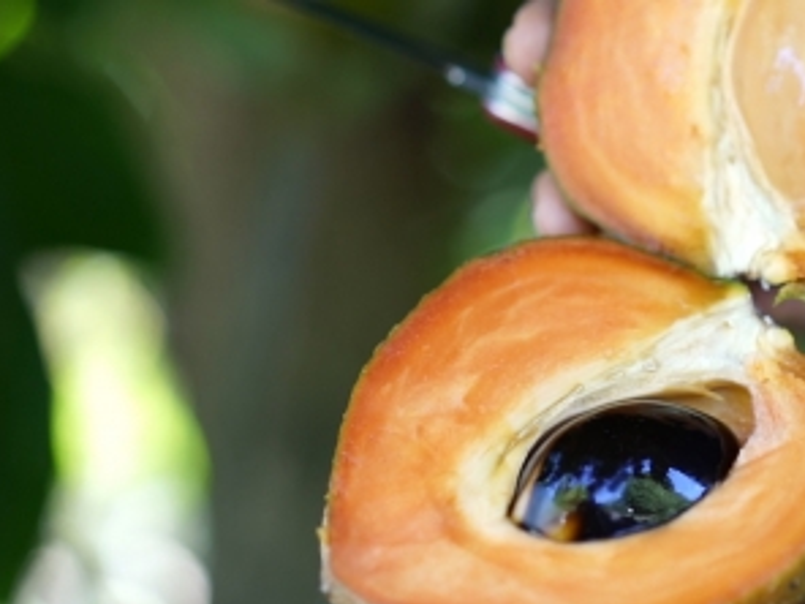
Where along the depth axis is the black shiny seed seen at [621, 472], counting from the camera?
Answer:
Its depth is about 0.414m.
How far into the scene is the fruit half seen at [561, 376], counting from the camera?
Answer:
Estimated at 0.430m.
